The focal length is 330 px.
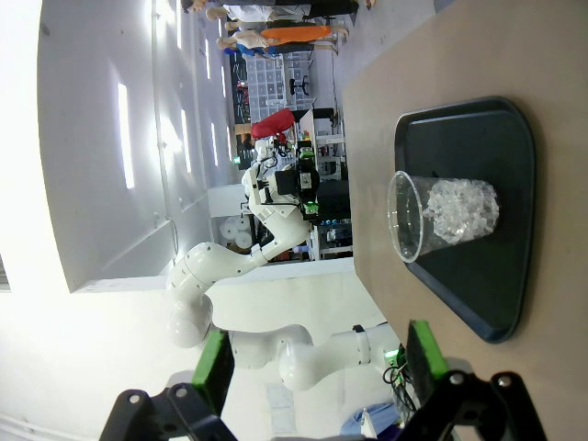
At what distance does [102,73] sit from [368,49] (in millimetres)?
2525

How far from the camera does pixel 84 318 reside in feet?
6.251

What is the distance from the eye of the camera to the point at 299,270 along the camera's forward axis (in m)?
2.049

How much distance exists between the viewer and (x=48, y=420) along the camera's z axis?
2.082 meters

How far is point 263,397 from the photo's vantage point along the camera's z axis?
2.142 metres

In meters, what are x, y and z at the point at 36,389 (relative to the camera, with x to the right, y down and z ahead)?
(-2.249, 1.363, 2.004)

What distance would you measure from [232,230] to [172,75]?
320.3 centimetres

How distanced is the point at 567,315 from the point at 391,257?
18.55 inches

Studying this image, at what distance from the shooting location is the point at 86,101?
83.95 inches

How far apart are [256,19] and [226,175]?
151.11 inches

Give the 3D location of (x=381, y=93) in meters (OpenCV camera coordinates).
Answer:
(0.175, -0.279, 0.603)

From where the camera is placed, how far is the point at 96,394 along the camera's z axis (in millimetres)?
2040

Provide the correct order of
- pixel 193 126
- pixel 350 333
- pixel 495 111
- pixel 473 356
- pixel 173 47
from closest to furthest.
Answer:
pixel 495 111 < pixel 473 356 < pixel 350 333 < pixel 173 47 < pixel 193 126

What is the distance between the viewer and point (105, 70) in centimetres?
237.0

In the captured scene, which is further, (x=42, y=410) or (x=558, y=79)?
(x=42, y=410)

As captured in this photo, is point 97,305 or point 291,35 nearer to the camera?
point 97,305

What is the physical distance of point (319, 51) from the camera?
5142 mm

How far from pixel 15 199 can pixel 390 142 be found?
2.326 metres

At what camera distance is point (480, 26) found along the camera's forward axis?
26.4cm

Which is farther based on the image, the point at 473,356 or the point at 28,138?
the point at 28,138

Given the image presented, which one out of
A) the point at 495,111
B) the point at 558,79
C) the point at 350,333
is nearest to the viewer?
the point at 558,79

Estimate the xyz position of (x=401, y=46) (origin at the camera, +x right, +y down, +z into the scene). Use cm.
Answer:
(18.0, -31.2, 47.1)

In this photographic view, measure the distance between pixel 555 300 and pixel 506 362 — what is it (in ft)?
0.372
